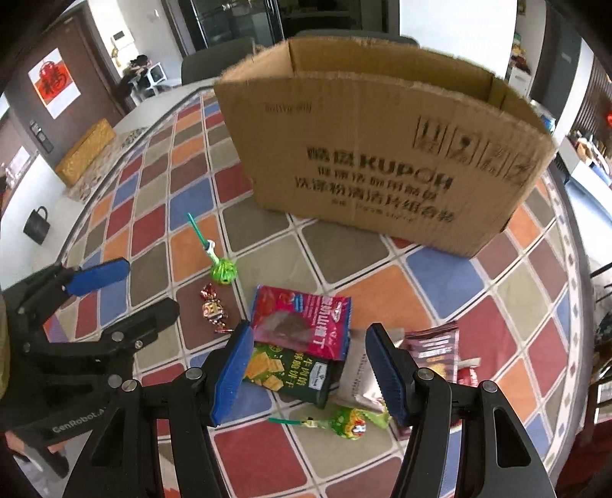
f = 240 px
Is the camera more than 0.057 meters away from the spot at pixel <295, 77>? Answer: Yes.
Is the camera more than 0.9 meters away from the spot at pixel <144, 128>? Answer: No.
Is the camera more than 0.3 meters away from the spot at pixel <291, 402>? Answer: No.
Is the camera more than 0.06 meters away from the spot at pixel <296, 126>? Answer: Yes.
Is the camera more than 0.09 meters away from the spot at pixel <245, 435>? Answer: Yes.
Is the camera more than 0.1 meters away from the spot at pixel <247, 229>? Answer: Yes.
